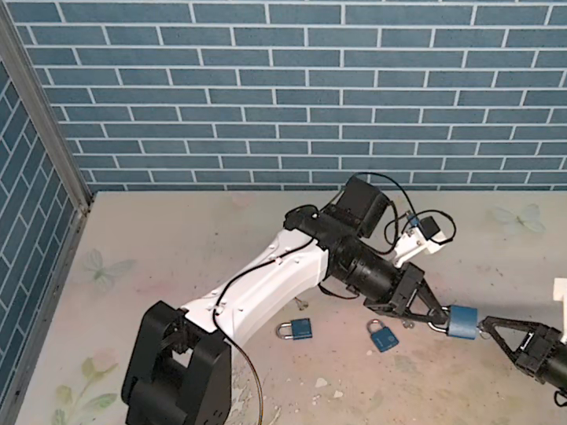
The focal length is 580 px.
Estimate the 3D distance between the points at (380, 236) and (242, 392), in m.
0.369
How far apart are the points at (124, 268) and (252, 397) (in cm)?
38.2
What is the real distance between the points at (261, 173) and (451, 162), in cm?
39.9
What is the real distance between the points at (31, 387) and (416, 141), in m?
0.828
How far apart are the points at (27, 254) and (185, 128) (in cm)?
37.4
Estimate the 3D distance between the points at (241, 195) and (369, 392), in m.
0.533
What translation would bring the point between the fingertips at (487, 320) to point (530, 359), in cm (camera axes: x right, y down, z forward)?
2.9, 3.7, -9.2
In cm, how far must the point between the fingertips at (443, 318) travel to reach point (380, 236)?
14.6
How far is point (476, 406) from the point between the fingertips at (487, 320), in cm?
19.9
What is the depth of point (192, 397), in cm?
52.9
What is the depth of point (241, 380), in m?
0.968
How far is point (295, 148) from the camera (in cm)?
117.2
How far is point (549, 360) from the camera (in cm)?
73.8
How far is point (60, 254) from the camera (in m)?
1.192
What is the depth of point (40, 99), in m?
1.057
